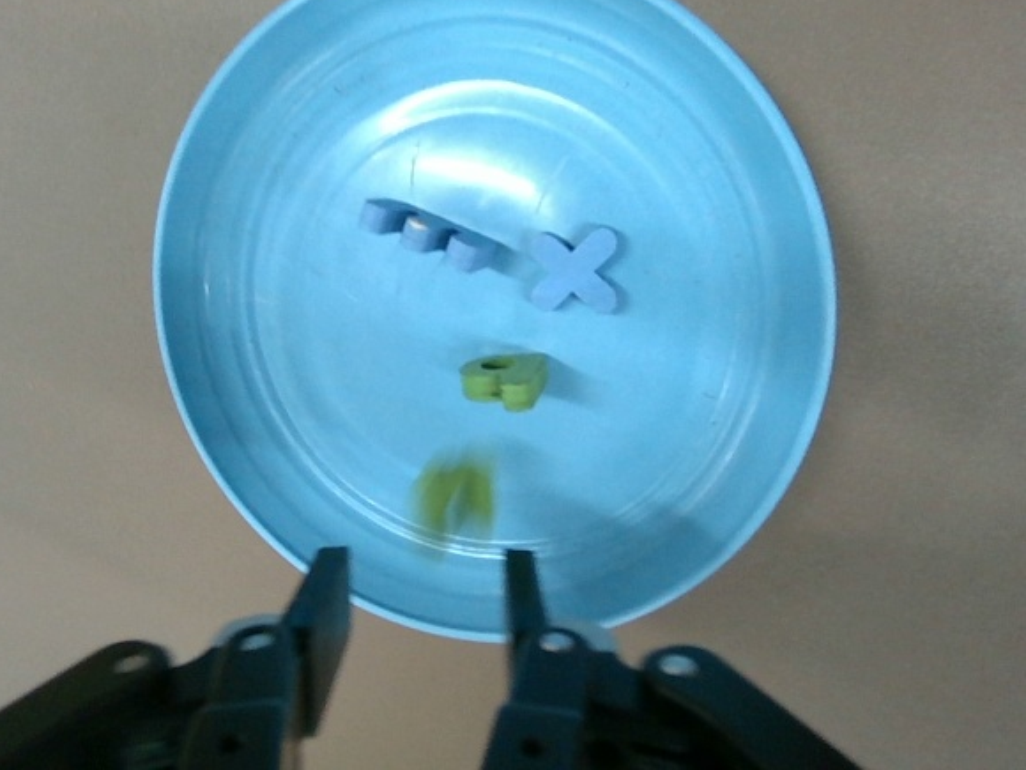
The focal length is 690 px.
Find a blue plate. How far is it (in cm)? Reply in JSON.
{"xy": [275, 381], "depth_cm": 23.5}
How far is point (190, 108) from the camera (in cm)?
23.1
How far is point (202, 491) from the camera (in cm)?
26.8
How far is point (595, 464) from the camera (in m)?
0.211
